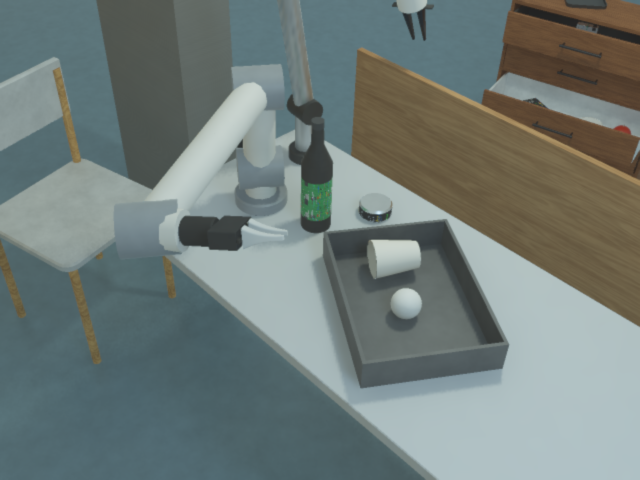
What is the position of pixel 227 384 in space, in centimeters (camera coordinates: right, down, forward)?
(-30.8, 48.1, 247.9)

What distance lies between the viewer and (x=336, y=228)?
185.8cm

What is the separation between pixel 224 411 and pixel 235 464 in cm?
20.0

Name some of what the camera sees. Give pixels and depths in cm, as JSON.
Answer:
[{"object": "cup", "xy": [392, 257], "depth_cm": 166.8}, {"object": "bottle", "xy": [316, 182], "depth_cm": 174.0}]

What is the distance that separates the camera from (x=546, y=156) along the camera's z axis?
1902 mm

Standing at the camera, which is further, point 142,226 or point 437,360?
point 437,360

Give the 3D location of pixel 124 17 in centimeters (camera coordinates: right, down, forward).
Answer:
(-68.2, -77.7, 259.9)

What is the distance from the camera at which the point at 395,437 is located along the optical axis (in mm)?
1399

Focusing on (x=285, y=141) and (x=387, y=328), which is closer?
(x=387, y=328)

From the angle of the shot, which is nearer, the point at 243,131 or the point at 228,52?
the point at 243,131

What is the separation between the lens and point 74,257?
2256 millimetres

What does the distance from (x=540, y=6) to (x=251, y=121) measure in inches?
72.91

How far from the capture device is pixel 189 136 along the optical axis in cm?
264.9

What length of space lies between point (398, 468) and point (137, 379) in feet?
2.976

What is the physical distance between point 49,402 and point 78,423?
0.452 ft

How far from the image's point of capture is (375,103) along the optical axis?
2285 mm

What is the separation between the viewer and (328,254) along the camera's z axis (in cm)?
169.4

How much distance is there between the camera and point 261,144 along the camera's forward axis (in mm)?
1767
